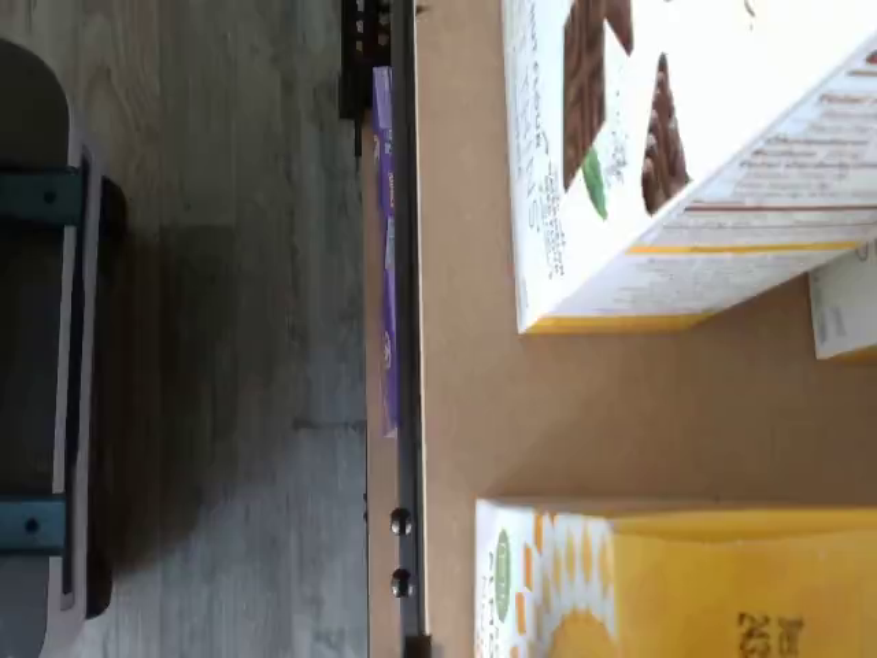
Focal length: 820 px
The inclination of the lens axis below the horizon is 78 degrees.
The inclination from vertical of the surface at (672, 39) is 0 degrees.
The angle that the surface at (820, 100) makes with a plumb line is 0 degrees.
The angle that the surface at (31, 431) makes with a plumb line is 85 degrees.
